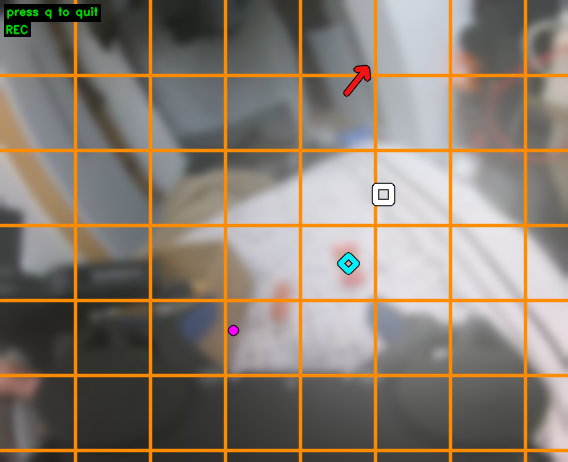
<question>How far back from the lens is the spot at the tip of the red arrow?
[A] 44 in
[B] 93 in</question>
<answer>[A] 44 in</answer>
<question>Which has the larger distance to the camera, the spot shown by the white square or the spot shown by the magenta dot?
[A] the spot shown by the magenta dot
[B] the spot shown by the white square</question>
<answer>[B] the spot shown by the white square</answer>
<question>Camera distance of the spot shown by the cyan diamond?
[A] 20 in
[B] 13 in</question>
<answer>[B] 13 in</answer>
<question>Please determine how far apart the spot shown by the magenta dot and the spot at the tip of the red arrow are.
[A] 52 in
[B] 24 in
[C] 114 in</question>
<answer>[A] 52 in</answer>
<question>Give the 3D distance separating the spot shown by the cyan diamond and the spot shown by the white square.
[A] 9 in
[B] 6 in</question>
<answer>[B] 6 in</answer>
